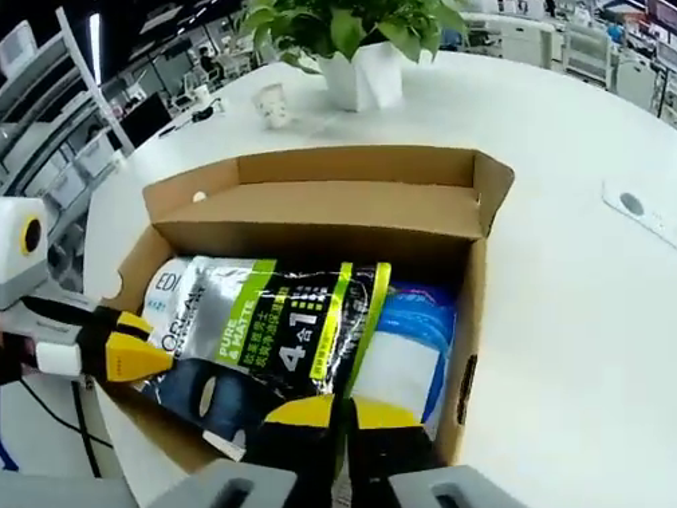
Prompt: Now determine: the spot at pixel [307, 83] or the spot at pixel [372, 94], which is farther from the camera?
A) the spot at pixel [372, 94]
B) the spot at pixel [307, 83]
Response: B)

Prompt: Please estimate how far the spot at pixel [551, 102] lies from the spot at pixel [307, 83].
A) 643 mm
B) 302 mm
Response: A)

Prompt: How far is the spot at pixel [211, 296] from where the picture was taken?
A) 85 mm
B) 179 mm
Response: B)

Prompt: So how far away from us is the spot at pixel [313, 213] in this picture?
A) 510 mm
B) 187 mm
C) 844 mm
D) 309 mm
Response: B)

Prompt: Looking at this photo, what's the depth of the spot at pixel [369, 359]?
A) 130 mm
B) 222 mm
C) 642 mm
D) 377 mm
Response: A)

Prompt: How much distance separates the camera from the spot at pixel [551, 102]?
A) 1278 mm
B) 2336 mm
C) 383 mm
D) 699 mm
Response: C)

